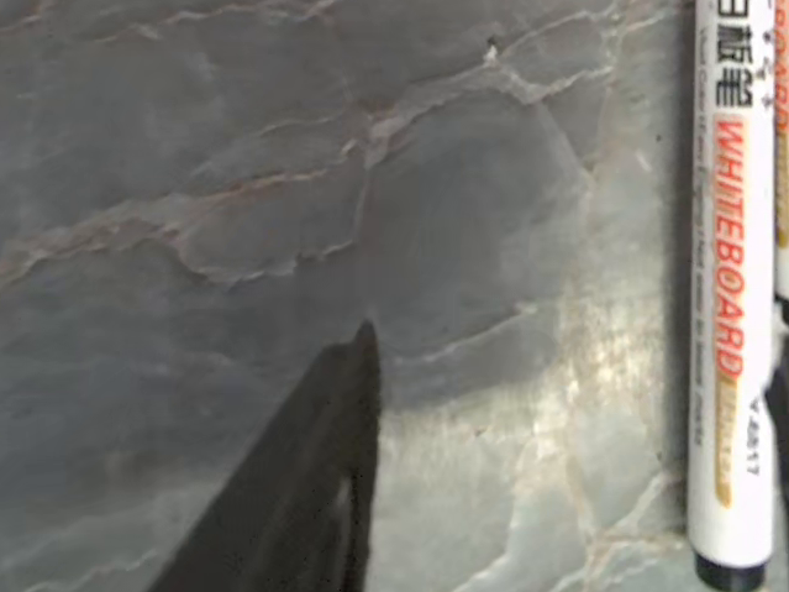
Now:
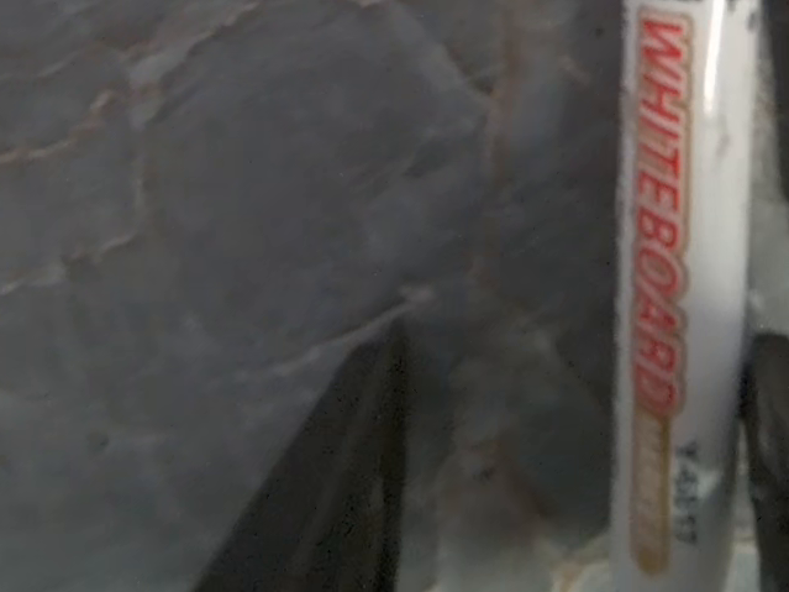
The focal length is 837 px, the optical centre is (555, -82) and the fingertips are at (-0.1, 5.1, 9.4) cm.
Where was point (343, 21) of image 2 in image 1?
[509, 112]
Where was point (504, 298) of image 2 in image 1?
[582, 317]
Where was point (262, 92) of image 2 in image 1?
[451, 152]
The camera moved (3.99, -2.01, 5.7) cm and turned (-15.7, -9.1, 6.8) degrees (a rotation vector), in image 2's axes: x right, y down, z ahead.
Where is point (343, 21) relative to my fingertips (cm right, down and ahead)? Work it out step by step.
Same point in image 1: (509, 112)
Lens distortion: small
Without the rotation = (509, 112) rotated by (15.7, 9.1, -6.8) degrees = (652, -124)
Disparity in x = 652 − 343 = 309 px
Pixels from centre = 652 − 555 = 97 px
Depth = (focal length × move right − pixels from centre × move ahead) / disparity = (837 × 3.99 − 97 × 5.7) / 309 = (3339.63 − 552.9) / 309 = 2786.73 / 309 = 9.0 cm
Right of the camera = (x − centre x) × depth / focal length = (343 − 555) × 9.0 / 837 = -2.3 cm
Down from the camera = (y − centre y) × depth / focal length = (21 − (-82)) × 9.0 / 837 = 1.1 cm
Offset = (right, down, depth) − fingertips = (-2.3, 1.1, 9.0) − (-0.1, 5.1, 9.4) = (-2.2, -4.0, -0.4) cm
Between the fingers? no
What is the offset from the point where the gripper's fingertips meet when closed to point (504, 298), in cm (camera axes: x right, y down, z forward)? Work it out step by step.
Same point in image 1: (582, 317)
Lens distortion: small
Without the rotation = (582, 317) rotated by (15.7, 9.1, -6.8) degrees = (741, 55)
Disparity in y = 55 − 298 = -243 px
Pixels from centre = 55 − (-82) = 137 px
Depth = (focal length × move down − pixels from centre × move ahead) / disparity = (837 × (-2.01) − 137 × 5.7) / (-243) = (-1682.37 − 780.9) / (-243) = -2463.27 / (-243) = 10.1 cm
Right of the camera ≈ -0.6 cm
Down from the camera ≈ 4.3 cm
Offset = (right, down, depth) − fingertips = (-0.6, 4.3, 10.1) − (-0.1, 5.1, 9.4) = (-0.5, -0.8, 0.7) cm
Between the fingers? maybe
